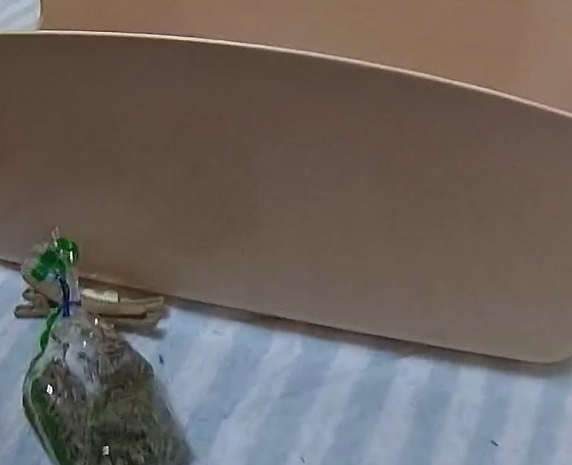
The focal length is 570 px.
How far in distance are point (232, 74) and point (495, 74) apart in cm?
23.5

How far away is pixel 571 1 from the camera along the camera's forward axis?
0.274 meters

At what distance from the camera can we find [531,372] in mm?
223

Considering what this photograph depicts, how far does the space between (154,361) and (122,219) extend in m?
0.054

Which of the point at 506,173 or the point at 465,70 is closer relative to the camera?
the point at 506,173

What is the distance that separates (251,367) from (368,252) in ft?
0.206

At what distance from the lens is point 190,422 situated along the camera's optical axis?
189 mm

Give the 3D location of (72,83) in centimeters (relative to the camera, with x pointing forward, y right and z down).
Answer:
(14.9, -5.6, -4.3)

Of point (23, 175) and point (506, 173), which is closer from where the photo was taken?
point (506, 173)

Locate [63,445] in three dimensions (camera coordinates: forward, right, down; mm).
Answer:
(145, -61, 58)

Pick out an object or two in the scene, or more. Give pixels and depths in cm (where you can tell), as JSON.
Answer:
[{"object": "clip", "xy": [102, 305]}, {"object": "bag", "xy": [107, 421], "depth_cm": 15.2}]

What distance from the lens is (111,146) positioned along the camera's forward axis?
0.539 feet

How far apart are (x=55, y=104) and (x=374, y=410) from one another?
14.7cm

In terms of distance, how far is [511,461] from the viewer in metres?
0.195

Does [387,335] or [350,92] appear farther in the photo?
[387,335]

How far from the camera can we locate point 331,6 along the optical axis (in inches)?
12.51

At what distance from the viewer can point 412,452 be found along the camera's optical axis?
19.2cm

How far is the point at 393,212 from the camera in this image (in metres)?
0.169
